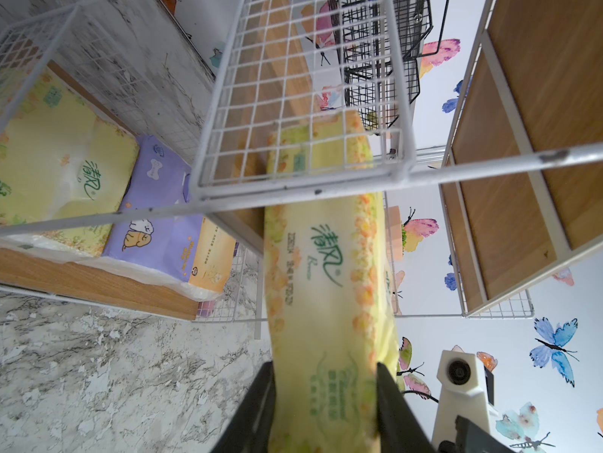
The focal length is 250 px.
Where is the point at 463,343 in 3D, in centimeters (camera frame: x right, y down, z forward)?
(41.9, 28.2, 62.2)

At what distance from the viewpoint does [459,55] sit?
0.488m

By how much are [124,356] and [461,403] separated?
361mm

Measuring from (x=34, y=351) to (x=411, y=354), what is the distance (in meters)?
0.704

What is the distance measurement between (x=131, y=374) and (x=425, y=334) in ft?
2.101

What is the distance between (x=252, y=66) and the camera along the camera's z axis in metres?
0.128

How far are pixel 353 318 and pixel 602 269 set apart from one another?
0.883 meters

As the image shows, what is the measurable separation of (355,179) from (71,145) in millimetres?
255

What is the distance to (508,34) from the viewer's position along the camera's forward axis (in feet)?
0.585

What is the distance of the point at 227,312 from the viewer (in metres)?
0.514

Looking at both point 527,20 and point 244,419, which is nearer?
point 244,419

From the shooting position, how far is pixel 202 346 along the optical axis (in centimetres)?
44.4

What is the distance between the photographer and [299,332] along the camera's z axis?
8.0 cm

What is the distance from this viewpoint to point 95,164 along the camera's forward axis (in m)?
0.242

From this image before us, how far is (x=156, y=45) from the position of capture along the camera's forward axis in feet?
1.289

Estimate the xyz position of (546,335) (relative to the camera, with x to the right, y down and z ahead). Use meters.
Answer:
(0.599, 0.248, 0.571)

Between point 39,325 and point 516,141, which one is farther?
point 39,325

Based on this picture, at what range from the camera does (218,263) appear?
39.5 centimetres

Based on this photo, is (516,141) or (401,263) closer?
(516,141)

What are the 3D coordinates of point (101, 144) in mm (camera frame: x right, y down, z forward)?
(-180, -69, 246)

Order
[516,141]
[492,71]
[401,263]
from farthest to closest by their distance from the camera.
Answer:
1. [401,263]
2. [492,71]
3. [516,141]

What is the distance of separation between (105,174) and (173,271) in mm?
111

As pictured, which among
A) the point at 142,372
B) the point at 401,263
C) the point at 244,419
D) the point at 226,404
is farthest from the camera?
the point at 401,263
